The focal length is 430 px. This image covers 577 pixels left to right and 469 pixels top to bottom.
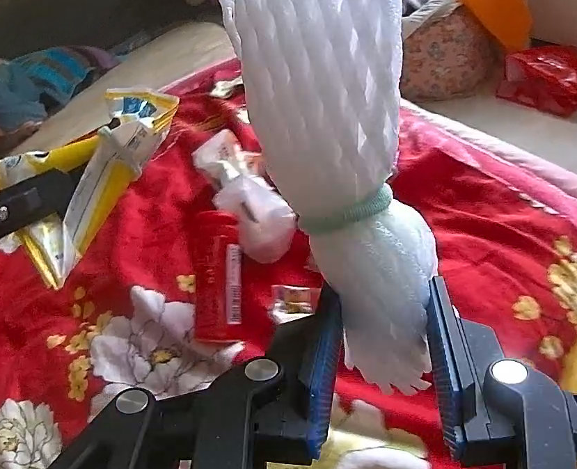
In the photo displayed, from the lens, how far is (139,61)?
1470mm

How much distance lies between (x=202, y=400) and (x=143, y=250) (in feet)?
1.210

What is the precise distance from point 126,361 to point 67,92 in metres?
1.475

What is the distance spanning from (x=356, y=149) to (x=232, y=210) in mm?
249

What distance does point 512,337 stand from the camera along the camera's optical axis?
23.9 cm

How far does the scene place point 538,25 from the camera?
4.391 feet

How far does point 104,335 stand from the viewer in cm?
35.8

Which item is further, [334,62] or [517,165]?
[517,165]

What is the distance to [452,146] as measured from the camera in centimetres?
38.9

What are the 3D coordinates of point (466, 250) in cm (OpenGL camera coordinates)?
(13.4, -1.4, -30.3)

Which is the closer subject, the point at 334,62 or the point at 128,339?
the point at 334,62

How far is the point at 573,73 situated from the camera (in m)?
1.149

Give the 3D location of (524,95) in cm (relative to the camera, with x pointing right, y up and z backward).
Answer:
(81.9, 48.4, -127.7)

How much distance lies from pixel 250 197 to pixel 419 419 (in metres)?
0.198

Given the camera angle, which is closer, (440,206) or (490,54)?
(440,206)

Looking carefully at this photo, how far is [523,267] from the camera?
0.886 ft

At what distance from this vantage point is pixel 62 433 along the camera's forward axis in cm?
29.4
